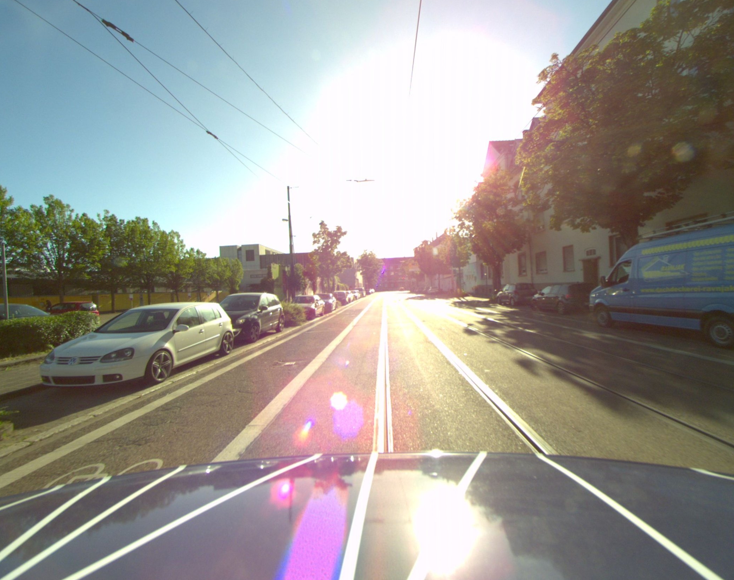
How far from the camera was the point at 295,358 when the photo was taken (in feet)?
27.1

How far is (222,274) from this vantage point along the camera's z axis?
50.5 m

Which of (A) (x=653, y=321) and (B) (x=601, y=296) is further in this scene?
(B) (x=601, y=296)

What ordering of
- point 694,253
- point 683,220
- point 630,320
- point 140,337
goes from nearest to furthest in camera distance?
point 140,337
point 694,253
point 630,320
point 683,220

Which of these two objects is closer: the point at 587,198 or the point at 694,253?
the point at 694,253

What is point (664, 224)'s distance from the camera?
13175 millimetres

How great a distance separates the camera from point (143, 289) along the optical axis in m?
37.4

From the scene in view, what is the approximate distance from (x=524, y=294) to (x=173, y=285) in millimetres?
41024

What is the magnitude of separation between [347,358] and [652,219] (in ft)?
39.6

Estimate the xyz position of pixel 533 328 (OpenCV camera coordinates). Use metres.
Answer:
(5.61, 1.29, 10.58)

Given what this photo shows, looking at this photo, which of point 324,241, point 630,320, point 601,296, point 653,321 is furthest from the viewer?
point 324,241

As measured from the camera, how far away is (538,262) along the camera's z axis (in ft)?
81.2

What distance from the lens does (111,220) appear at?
31794 millimetres

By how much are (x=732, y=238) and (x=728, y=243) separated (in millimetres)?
105

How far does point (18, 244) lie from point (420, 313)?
2741 centimetres

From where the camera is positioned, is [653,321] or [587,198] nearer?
[653,321]

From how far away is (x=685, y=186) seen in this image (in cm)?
1011

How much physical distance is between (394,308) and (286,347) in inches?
556

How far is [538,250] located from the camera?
2429cm

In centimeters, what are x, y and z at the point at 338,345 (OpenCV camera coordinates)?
(-86, 169, 984)

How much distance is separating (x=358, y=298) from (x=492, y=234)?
2588 centimetres

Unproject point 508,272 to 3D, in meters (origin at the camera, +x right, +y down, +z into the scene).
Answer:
(13.58, -1.61, 30.29)

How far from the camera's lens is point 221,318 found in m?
8.73
